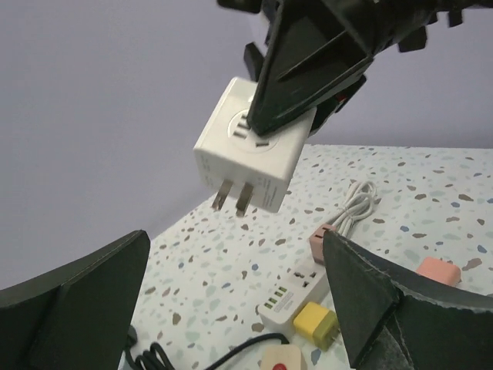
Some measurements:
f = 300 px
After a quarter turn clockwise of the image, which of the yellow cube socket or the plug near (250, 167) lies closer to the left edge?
the yellow cube socket

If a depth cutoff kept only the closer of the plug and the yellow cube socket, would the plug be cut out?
no

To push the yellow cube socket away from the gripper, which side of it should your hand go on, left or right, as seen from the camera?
left

